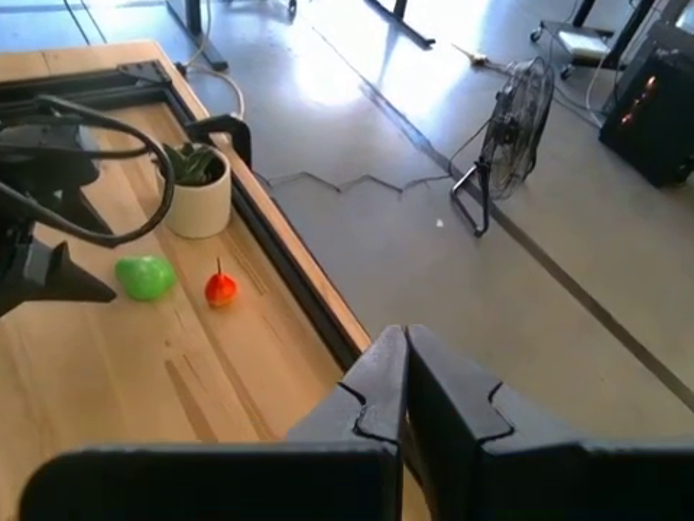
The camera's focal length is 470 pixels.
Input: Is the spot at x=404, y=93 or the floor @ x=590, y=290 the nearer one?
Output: the floor @ x=590, y=290
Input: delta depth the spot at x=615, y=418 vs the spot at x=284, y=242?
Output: roughly 0.92m
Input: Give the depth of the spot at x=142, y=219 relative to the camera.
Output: roughly 0.54m
